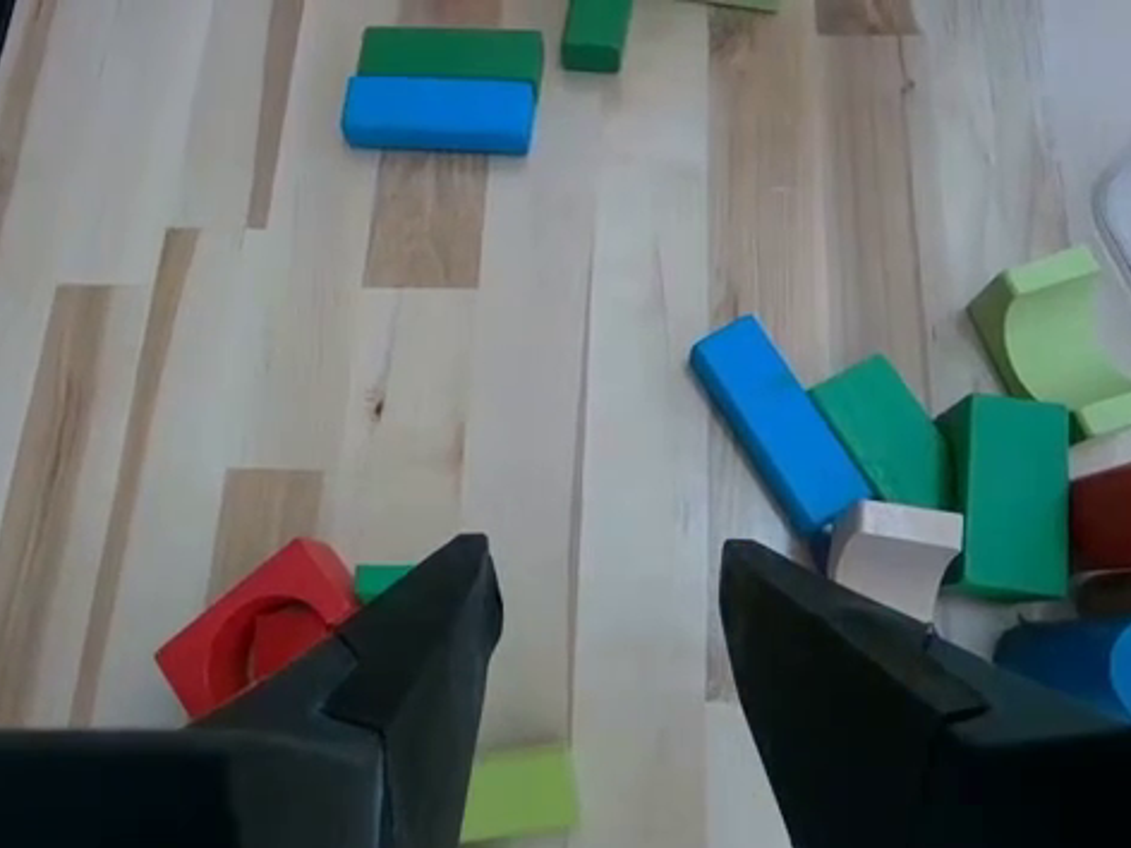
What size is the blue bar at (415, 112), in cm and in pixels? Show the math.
Actual size: about 7.7 cm
Endpoints: (343, 109), (532, 119)
Apparent size = sqrt((532 - 343)^2 + (119 - 109)^2) = 189 px
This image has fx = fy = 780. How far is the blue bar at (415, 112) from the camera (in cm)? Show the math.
Distance = focal length * actual size / apparent size = 780 * 7.7 / 189 = 31.8 cm
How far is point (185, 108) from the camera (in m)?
0.336
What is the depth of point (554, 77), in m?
0.322
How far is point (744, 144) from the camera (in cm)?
30.6
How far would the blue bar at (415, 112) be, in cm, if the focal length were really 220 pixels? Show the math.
Distance = focal length * actual size / apparent size = 220 * 7.7 / 189 = 9.0 cm
